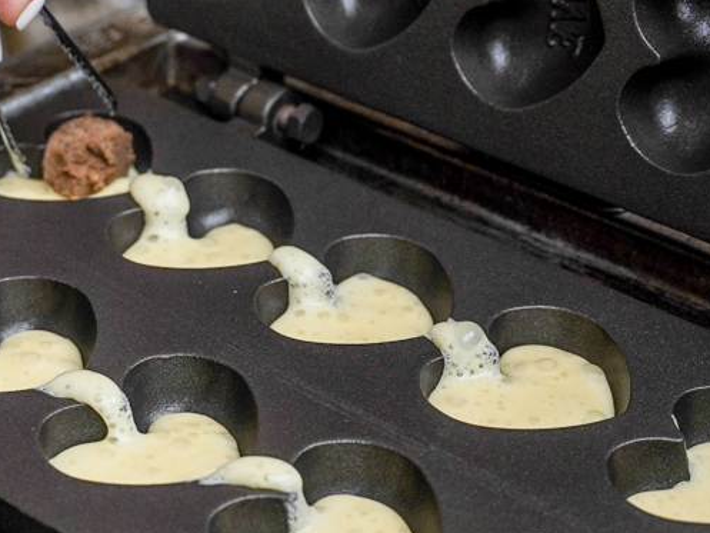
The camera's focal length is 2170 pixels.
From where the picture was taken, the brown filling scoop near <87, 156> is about 68.5 cm away.
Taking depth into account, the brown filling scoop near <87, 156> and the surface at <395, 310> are 11.2 cm apart.
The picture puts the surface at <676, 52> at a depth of 62.7 cm.
